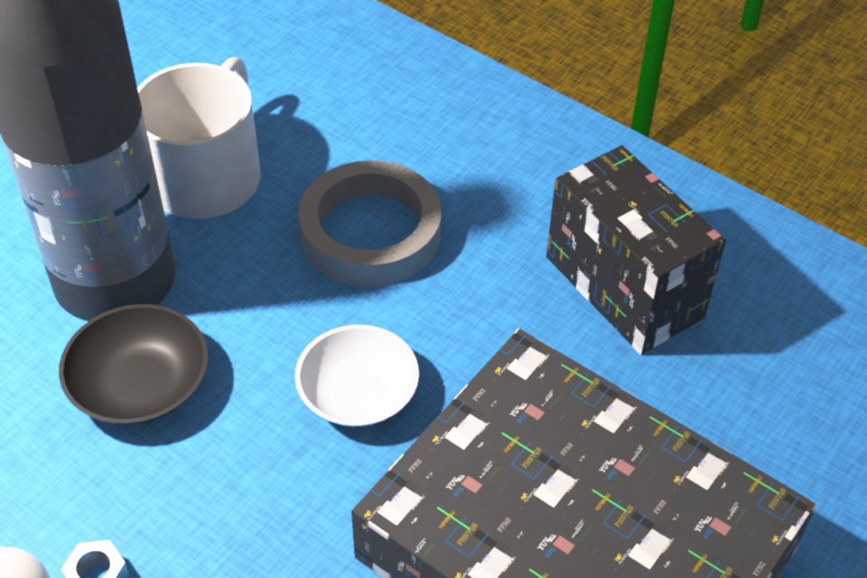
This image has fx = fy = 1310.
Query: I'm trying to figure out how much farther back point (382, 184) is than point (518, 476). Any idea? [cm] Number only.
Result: 21.3
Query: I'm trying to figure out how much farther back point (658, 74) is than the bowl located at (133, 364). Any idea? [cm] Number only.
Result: 89.8
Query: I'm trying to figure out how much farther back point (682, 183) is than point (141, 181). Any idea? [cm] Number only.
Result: 16.4
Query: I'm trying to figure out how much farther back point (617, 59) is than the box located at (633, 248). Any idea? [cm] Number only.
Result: 122.0
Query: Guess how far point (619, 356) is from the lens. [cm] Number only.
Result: 90.2
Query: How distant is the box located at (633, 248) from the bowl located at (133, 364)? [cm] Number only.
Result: 34.4
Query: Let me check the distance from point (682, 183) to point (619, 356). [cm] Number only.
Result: 17.7
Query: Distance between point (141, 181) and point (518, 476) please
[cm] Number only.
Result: 30.7
